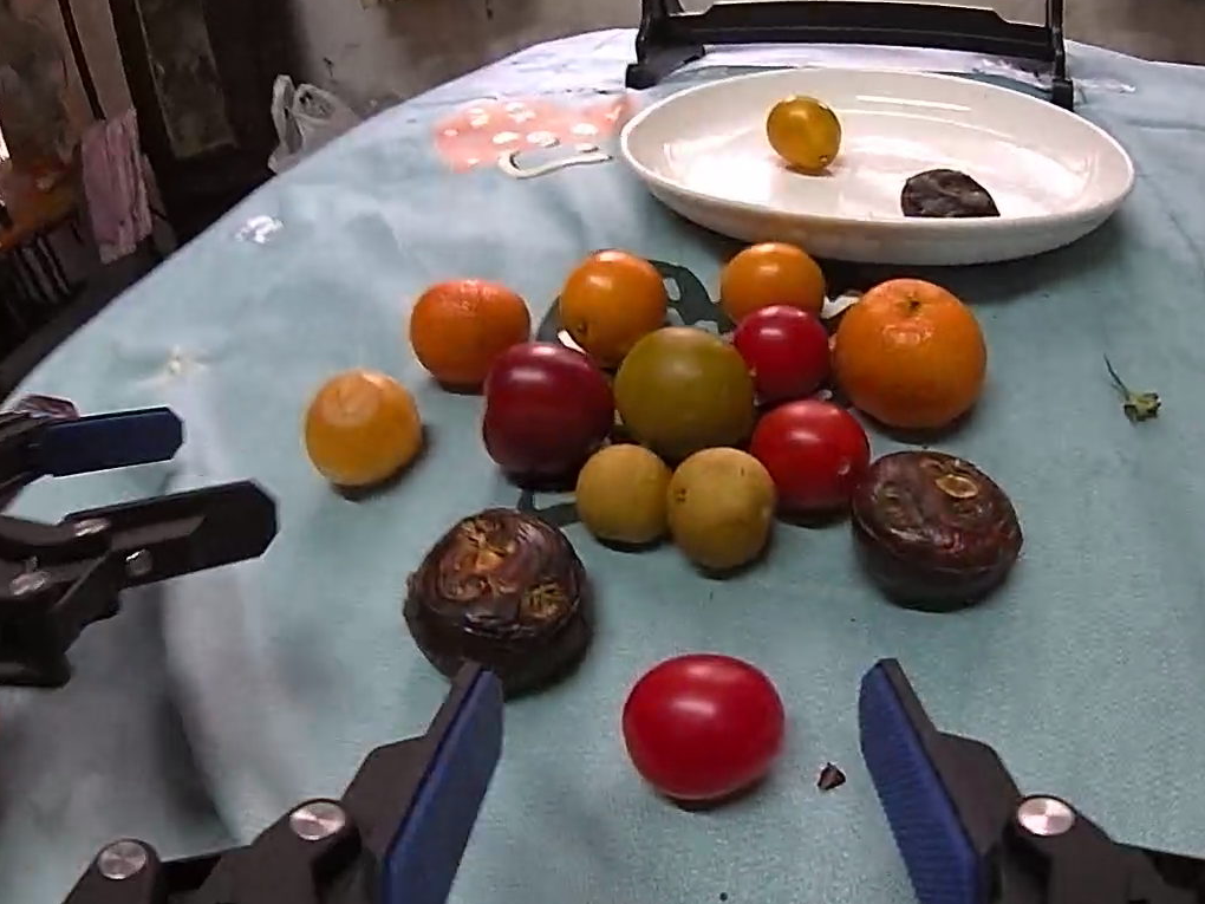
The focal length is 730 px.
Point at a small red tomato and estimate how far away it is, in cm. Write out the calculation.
Position in the image: (704, 720)
Opposite edges: (623, 727), (783, 727)
Size in pixels = 783 - 623 = 160 px
Actual size ≈ 3.0 cm
Depth = focal length × actual size / size in pixels = 730 × 3.0 / 160 = 13.7 cm
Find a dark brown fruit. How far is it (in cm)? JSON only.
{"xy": [501, 597], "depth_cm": 15.4}
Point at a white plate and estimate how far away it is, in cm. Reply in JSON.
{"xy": [1052, 170], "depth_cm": 32.2}
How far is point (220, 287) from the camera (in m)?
0.368
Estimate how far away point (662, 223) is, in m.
0.322
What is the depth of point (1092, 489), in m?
0.179
